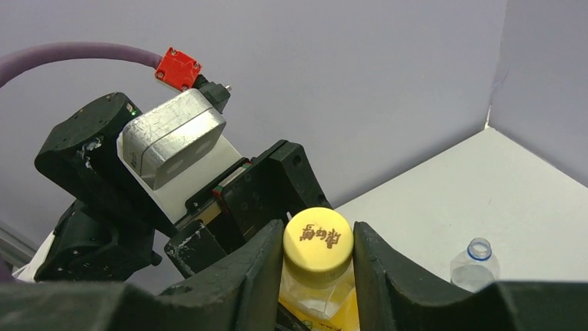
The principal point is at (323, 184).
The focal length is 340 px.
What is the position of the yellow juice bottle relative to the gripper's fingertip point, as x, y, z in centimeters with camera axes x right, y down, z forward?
(0.1, 2.5, -1.0)
